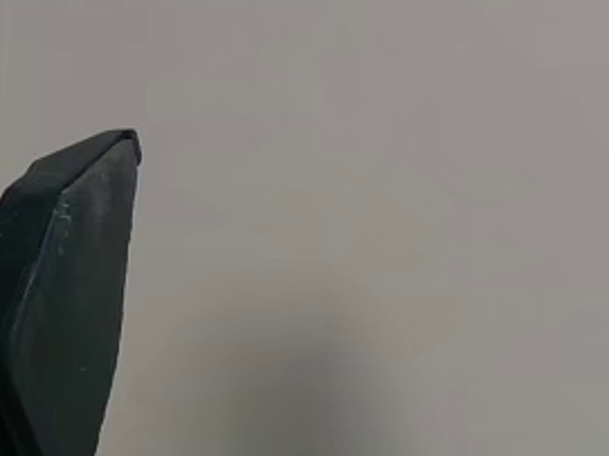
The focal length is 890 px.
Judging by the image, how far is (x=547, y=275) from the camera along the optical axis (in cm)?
22.5

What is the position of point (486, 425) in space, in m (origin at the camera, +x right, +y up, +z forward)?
(0.041, -0.043, 0.201)

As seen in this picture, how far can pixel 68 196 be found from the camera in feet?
0.328

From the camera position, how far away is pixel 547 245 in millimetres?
231

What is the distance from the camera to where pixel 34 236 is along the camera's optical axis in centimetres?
9.3

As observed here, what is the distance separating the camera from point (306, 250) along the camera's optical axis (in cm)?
24.2

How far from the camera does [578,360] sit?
0.682ft

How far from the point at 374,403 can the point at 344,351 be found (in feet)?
0.052

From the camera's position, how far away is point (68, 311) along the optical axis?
96 millimetres

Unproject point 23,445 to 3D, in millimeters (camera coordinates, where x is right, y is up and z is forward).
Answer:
(-25, -20, 84)

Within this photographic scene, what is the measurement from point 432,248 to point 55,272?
15.5cm

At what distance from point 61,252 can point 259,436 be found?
12.2cm

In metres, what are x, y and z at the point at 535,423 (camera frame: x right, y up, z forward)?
(0.051, -0.043, 0.199)

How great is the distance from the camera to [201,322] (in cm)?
23.1

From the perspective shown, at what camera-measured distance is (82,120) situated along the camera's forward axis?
0.962ft
